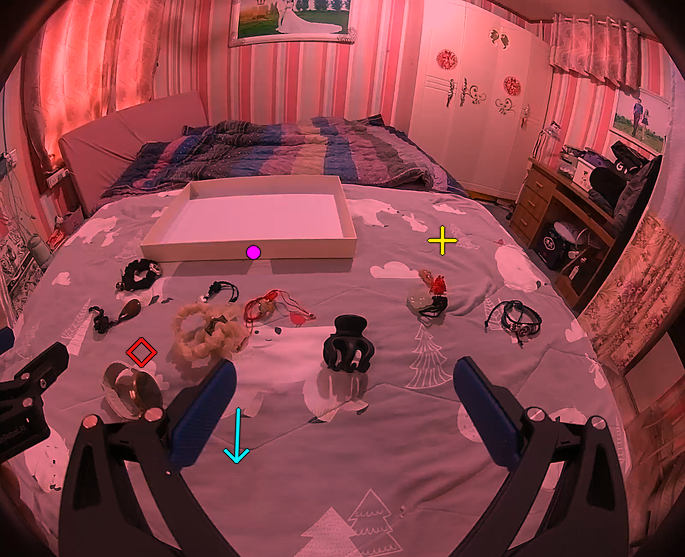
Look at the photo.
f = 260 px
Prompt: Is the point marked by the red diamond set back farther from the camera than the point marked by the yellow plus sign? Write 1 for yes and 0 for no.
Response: 0

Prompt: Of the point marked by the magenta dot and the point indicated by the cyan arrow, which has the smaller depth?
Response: point indicated by the cyan arrow

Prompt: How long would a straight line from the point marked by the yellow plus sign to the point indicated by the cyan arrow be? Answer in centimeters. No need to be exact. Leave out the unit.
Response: 43

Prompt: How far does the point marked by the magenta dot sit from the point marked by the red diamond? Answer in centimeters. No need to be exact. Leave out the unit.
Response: 20

